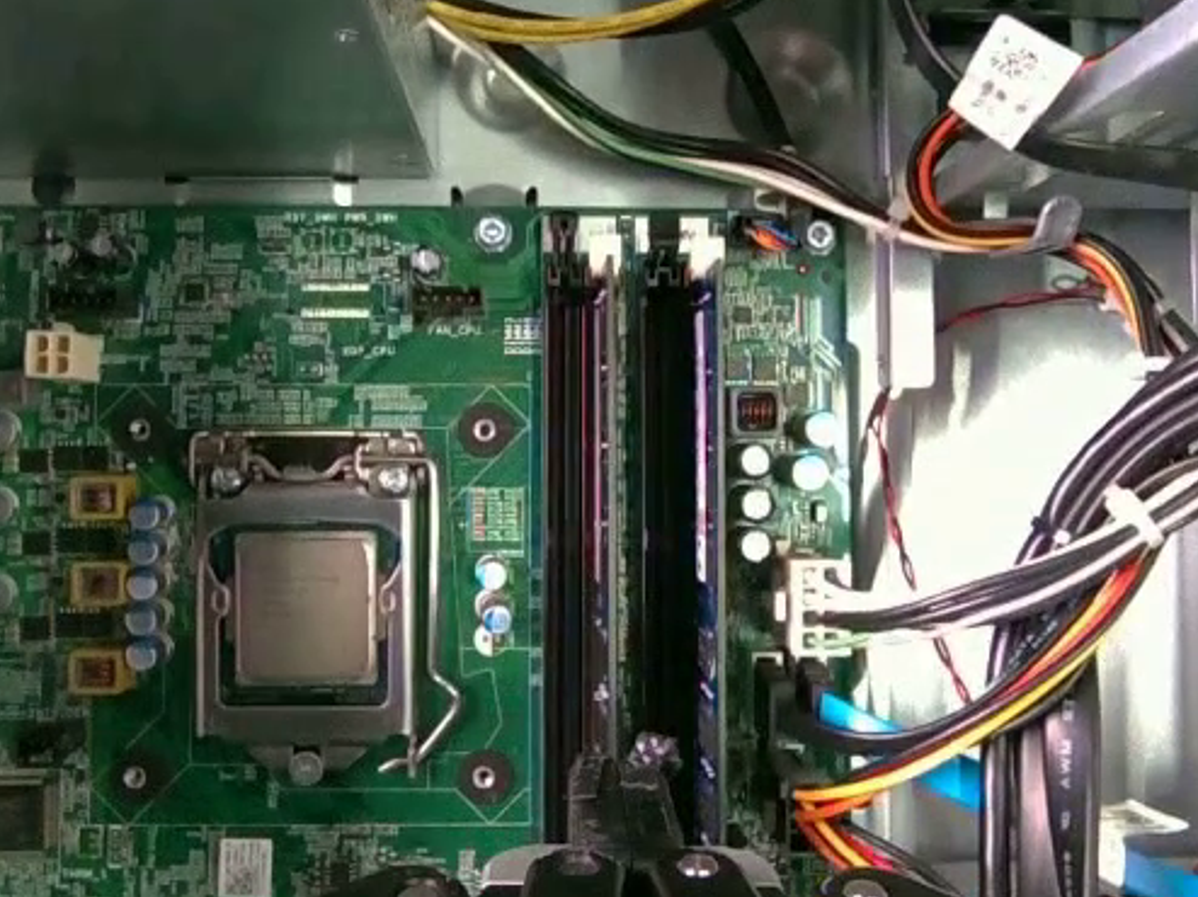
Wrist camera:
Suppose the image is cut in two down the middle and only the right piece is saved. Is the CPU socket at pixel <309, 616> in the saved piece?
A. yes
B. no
B
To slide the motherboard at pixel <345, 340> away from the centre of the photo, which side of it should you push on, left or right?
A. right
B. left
A
